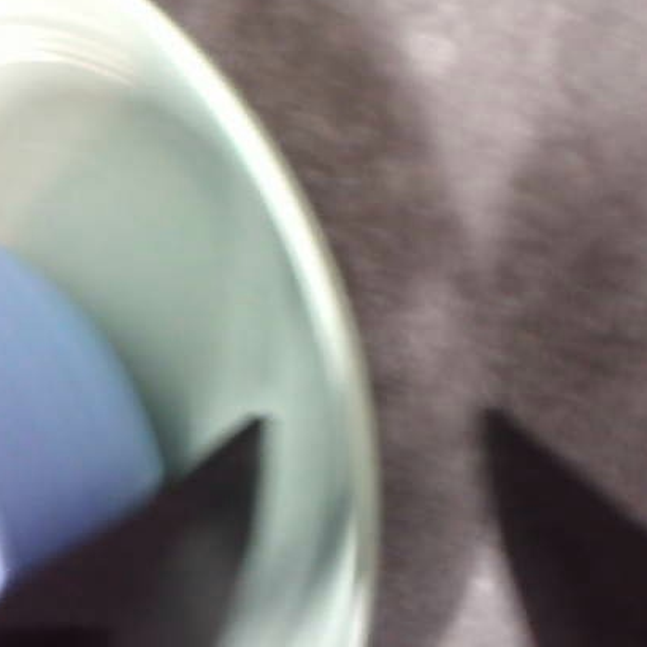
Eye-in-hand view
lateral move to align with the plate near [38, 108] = Left: 0.073m
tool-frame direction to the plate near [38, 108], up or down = Up
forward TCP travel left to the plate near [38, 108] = 0.052m
